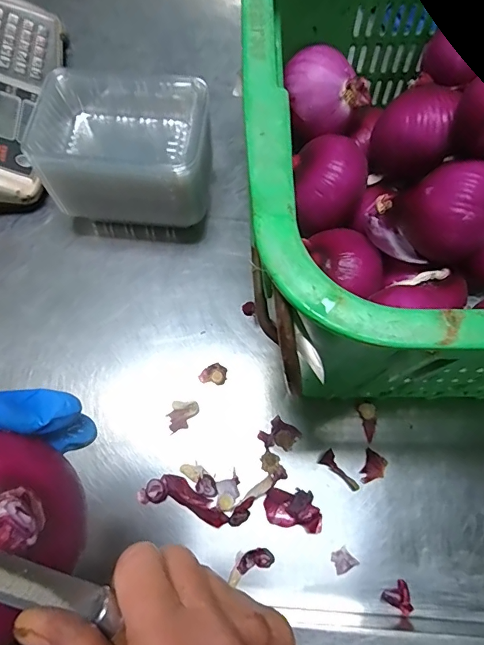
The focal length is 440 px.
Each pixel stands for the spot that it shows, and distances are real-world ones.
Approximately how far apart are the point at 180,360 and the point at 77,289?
16.1 centimetres

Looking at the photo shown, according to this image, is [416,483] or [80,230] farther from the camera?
[80,230]

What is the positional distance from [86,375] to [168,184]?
9.19 inches

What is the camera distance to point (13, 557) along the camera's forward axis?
0.175m

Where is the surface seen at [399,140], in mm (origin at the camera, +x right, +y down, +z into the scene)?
(156, -182, 435)

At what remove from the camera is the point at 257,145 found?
0.764ft

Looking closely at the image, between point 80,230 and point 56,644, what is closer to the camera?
point 56,644

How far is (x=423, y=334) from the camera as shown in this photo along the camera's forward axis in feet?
0.624

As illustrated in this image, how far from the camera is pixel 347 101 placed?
46.4cm

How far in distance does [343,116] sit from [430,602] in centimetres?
50.3

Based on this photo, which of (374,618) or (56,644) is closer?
(56,644)

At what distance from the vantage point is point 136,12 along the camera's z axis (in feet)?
2.440

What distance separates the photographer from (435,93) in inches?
16.96

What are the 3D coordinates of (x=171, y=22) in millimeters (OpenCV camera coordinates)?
(-117, -498, 724)

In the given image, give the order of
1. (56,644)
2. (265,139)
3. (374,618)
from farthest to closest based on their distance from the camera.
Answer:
(374,618) → (265,139) → (56,644)

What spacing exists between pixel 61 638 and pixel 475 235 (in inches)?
16.48

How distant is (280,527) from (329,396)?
0.143 metres

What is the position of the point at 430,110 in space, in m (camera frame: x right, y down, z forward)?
(0.181, -0.203, 0.418)

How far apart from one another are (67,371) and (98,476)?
0.407 feet

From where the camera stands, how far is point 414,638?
39.0 cm

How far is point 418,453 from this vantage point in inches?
18.56

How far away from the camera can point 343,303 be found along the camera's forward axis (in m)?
0.196

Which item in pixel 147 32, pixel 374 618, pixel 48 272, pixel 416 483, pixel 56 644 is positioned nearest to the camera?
pixel 56 644
